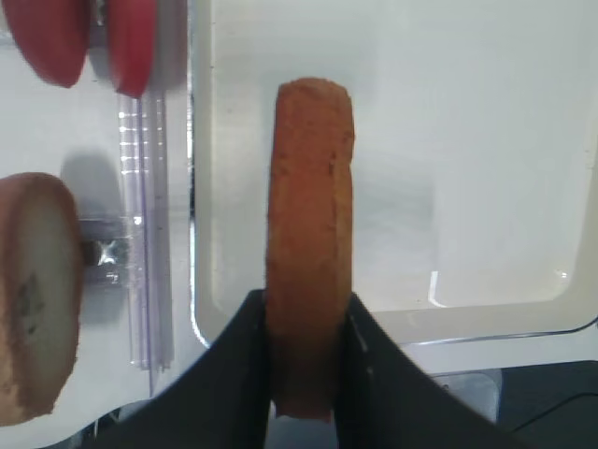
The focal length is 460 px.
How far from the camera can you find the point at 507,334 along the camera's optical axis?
27.0 centimetres

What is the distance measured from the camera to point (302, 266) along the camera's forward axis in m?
0.09

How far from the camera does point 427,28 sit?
0.798 ft

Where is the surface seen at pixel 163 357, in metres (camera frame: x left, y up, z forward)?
(0.076, -0.085, 0.256)

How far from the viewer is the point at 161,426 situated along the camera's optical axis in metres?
0.06

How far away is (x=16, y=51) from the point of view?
21.2cm

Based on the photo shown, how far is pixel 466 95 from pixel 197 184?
15.5cm

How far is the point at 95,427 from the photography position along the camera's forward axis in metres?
0.26

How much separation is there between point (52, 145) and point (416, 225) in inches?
7.76

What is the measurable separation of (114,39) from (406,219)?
177 mm

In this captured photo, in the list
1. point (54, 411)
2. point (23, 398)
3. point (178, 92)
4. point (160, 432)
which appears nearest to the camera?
point (160, 432)

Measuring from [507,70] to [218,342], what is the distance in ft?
0.77

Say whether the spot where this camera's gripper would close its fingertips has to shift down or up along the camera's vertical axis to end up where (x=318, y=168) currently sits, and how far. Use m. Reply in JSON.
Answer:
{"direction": "up", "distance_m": 0.035}

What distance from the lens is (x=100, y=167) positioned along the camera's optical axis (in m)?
0.23

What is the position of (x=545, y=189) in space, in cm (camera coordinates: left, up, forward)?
(-14.8, 0.9, 27.8)

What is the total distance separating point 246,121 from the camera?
23.8 cm

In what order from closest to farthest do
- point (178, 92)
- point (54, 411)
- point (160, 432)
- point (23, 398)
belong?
point (160, 432) → point (23, 398) → point (178, 92) → point (54, 411)

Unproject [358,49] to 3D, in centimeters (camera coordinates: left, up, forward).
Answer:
(-3.0, 8.1, 24.0)

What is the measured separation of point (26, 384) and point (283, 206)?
0.405 ft

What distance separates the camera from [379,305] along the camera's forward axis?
0.906 ft

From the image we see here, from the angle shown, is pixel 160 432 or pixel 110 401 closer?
pixel 160 432

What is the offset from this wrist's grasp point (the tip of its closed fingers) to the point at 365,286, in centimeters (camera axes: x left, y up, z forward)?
(-3.8, -2.1, 15.1)

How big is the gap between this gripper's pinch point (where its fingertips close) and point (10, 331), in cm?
9.5

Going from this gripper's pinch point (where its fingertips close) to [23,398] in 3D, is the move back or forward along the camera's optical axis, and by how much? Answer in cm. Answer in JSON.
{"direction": "forward", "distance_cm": 3.1}

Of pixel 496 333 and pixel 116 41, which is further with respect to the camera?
pixel 496 333

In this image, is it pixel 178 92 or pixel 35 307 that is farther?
pixel 178 92

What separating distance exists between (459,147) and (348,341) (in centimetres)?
19.7
